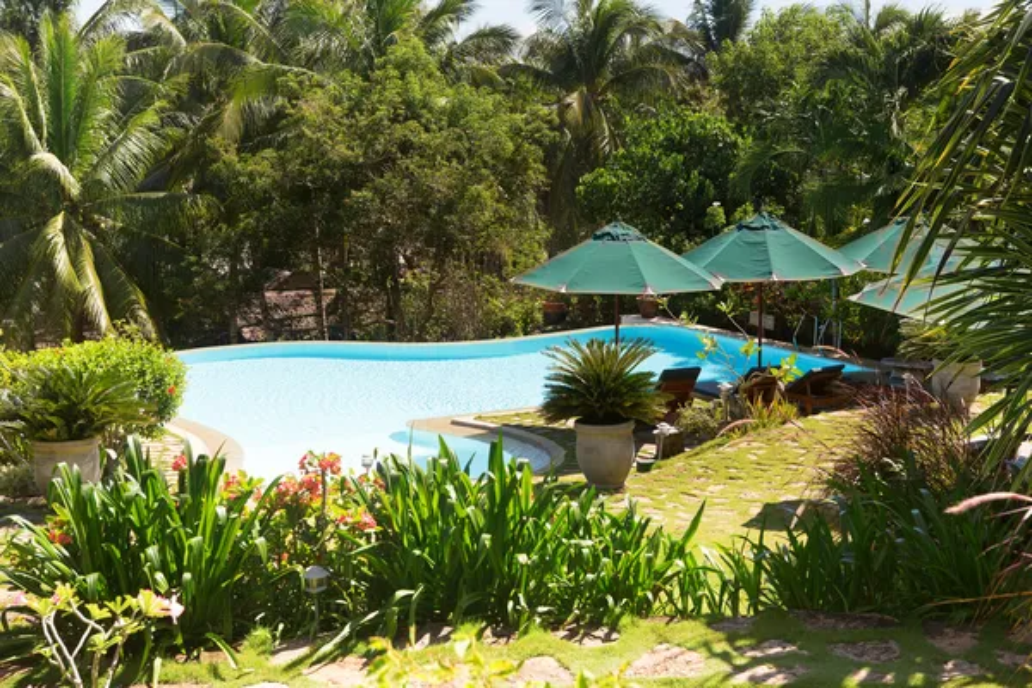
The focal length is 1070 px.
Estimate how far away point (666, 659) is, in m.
4.34
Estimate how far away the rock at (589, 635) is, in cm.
474.2
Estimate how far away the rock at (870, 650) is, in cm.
439.1
